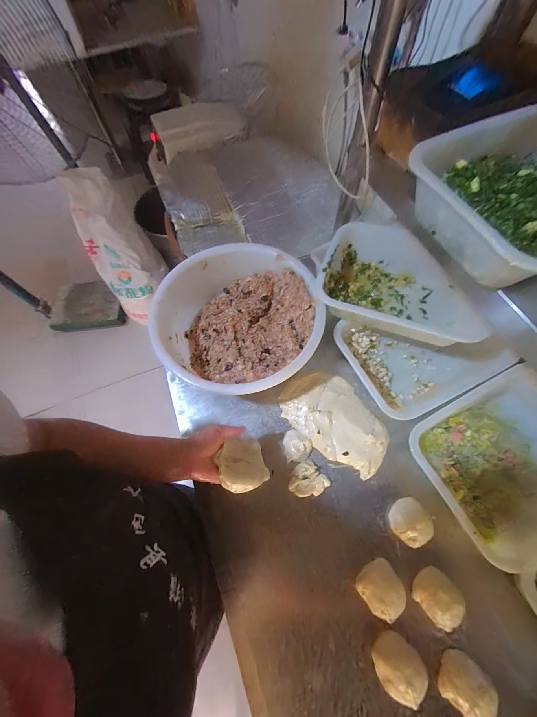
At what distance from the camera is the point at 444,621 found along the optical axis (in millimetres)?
449

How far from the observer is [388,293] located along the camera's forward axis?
0.644m

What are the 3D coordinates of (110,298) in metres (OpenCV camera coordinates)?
(-1.083, -0.413, 1.868)

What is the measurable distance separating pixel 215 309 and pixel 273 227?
499mm

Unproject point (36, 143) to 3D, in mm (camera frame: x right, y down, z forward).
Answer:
(-1229, -1141, 1447)

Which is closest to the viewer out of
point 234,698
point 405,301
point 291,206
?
point 405,301

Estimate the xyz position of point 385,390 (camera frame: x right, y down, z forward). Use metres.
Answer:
(0.268, 0.073, 0.624)

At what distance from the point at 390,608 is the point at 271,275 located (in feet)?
2.291

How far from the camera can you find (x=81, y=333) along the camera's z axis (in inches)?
76.05

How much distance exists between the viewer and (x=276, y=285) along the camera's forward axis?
67.7 cm

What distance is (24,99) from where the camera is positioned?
4.303 ft

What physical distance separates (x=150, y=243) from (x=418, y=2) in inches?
49.08

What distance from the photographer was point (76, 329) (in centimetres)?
192.3

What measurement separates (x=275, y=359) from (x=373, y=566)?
1.353 ft

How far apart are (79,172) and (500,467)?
1.926m

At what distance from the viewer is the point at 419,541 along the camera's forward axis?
0.488 meters

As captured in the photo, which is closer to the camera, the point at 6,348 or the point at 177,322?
the point at 177,322

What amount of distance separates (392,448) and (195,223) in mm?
1002

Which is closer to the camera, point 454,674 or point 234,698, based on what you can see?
point 454,674

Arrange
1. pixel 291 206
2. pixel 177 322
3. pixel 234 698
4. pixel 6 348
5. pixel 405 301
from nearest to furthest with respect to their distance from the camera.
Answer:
pixel 405 301
pixel 177 322
pixel 291 206
pixel 234 698
pixel 6 348

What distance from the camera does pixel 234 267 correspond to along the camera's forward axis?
2.378ft

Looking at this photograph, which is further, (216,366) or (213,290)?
(213,290)

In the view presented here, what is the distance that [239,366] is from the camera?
1.873ft
